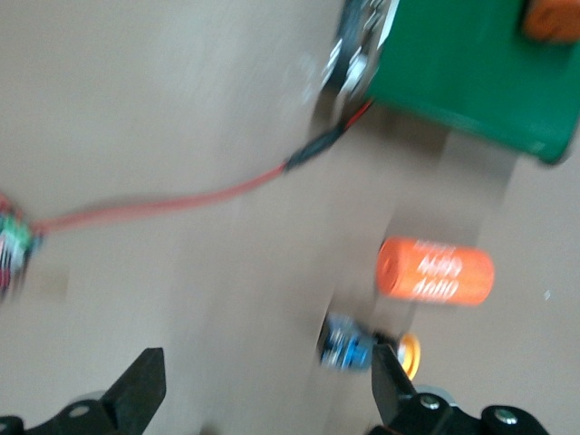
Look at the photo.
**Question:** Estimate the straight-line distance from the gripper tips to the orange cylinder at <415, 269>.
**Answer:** Approx. 146mm.

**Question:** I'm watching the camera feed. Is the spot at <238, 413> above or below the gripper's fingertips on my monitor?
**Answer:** Below.

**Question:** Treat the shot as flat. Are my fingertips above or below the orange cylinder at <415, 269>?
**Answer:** Below.

